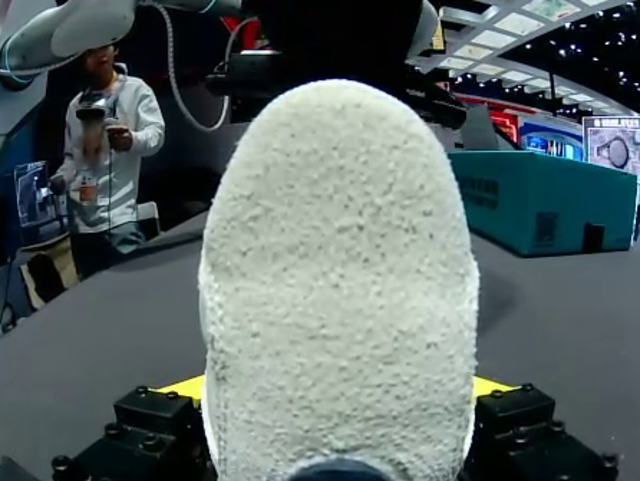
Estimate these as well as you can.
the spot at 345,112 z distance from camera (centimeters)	6.1
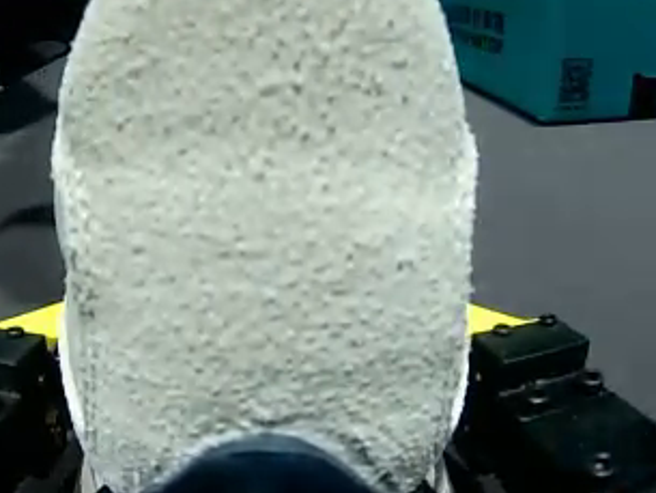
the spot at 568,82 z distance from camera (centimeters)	35.6
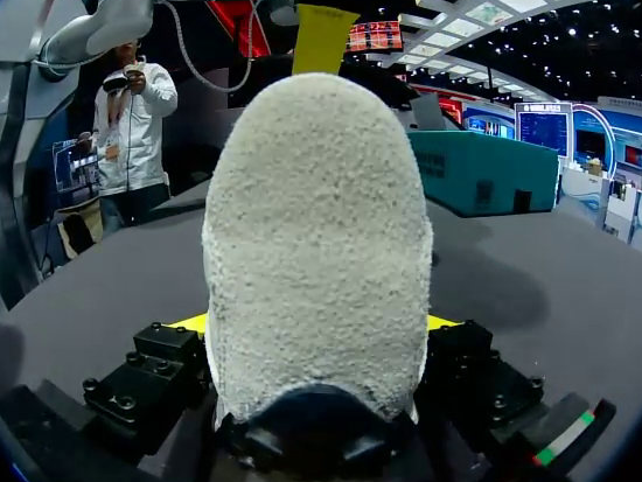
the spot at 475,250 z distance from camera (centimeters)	25.2
